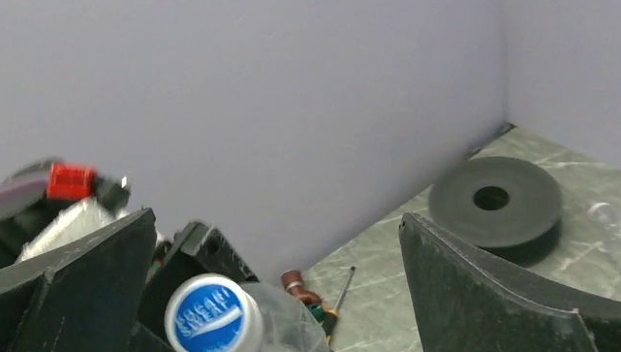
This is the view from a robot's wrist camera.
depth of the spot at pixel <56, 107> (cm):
51.5
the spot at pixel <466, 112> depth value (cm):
85.2
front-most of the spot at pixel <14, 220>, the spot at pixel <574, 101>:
spot at pixel <14, 220>
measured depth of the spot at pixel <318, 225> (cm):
79.9
